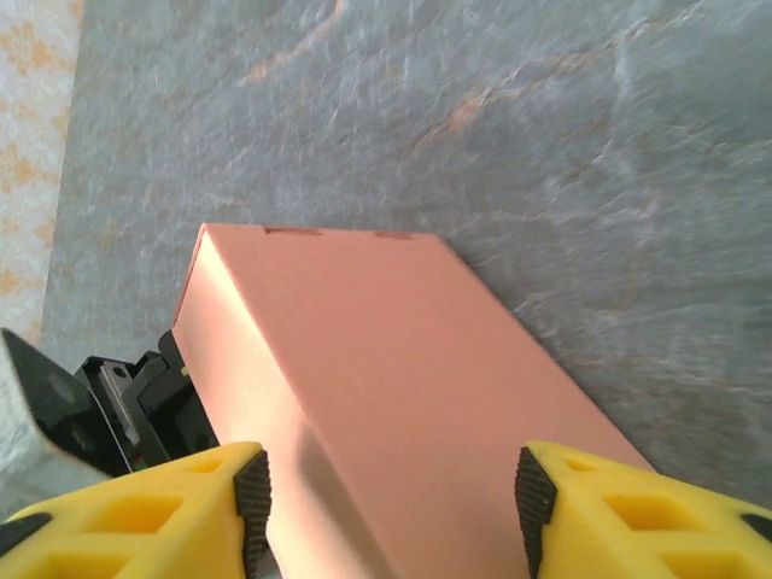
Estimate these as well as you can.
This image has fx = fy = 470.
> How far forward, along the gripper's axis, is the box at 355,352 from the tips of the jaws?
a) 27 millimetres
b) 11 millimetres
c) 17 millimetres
a
